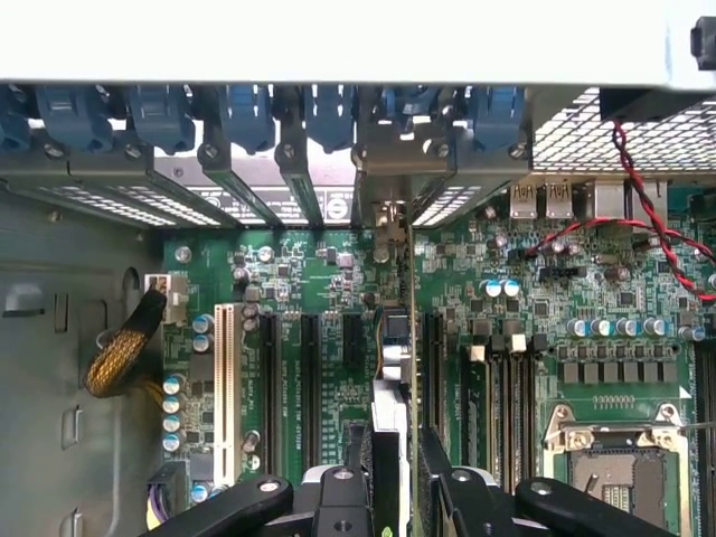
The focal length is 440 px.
[request] Which one is deeper in the image, the gpu at (391, 415) or the motherboard at (326, 281)?
[reply] the motherboard
[request] The spot at (444, 54) vs the spot at (336, 147): is the first one farther from the camera? True or false?
[reply] false
[request] How far is the spot at (160, 179) from the spot at (336, 147)? Give it in centimetres.
[reply] 5 cm
[request] Estimate how far from the lens the spot at (690, 250) is. Give it in centimetres.
[reply] 23 cm
[request] I'd like the distance from the camera to the spot at (199, 479). Give it in centimetres.
[reply] 21 cm
